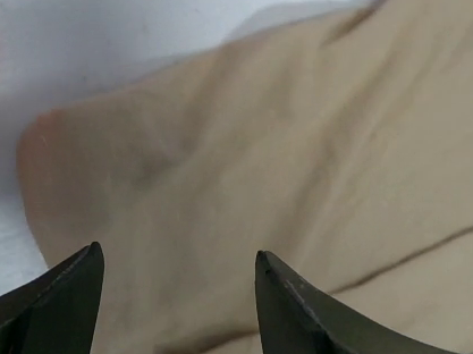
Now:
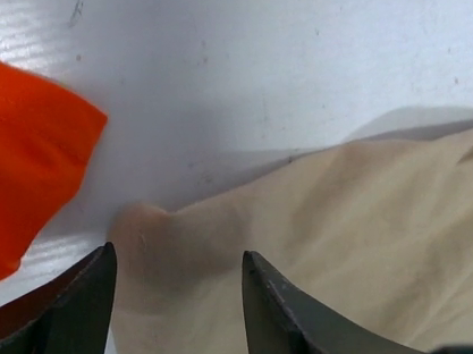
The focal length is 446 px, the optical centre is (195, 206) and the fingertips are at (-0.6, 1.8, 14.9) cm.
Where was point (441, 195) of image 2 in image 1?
[320, 82]
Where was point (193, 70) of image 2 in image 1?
out of view
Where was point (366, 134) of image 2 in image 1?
[242, 33]
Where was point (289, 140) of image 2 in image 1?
[171, 44]
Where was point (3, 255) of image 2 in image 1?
out of view
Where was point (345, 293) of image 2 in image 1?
[256, 186]
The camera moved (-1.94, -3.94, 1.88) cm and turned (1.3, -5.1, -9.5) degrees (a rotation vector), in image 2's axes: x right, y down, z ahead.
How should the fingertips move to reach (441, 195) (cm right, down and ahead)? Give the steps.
In image 1: (320, 82)
Lens distortion: small
Without the rotation = (320, 82) rotated by (-1.3, 5.1, 9.5) degrees = (382, 115)
Disparity in y = 115 - 195 = -80 px
Pixels from centre = 115 - 206 = -91 px
Depth = (focal length · move down - pixels from centre · move ahead) / disparity = (446 · (-3.94) - (-91) · 1.88) / (-80) = (-1757.24 - (-171.08)) / (-80) = -1586.16 / (-80) = 19.8 cm
Right of the camera = (x - centre x) · depth / focal length = (441 - 195) · 19.8 / 446 = 10.9 cm
Down from the camera = (y - centre y) · depth / focal length = (195 - 206) · 19.8 / 446 = -0.5 cm
From the fingertips = (right, down, depth) - fingertips = (10.9, -0.5, 19.8) - (-0.6, 1.8, 14.9) = (11.5, -2.3, 4.9) cm
Between the fingers? no
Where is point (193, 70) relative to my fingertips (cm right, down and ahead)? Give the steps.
In image 1: out of view, so can't triangulate
Depth ≈ 16.2 cm
Right of the camera = (x - centre x) · depth / focal length = (193 - 195) · 16.2 / 446 = -0.1 cm
Down from the camera = (y - centre y) · depth / focal length = (70 - 206) · 16.2 / 446 = -4.9 cm
From the fingertips = (right, down, depth) - fingertips = (-0.1, -4.9, 16.2) - (-0.6, 1.8, 14.9) = (0.5, -6.7, 1.3) cm
Between the fingers? no
